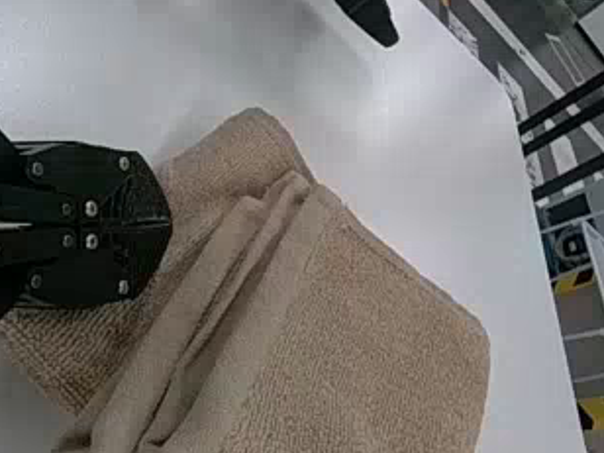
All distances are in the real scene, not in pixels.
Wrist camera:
Question: What is the distance between the point at (163, 48) and the point at (446, 310), measured point to point?
Answer: From the point at (163, 48) to the point at (446, 310) it is 23.8 centimetres.

Question: Which is nearer to us in this shot, the point at (163, 48) or the point at (587, 406)?
Answer: For the point at (163, 48) versus the point at (587, 406), closer to the camera is the point at (163, 48).

Question: Depth comparison between the point at (67, 116) and the point at (577, 259): which is farther?
Answer: Between the point at (67, 116) and the point at (577, 259), the greater distance from the camera belongs to the point at (577, 259).

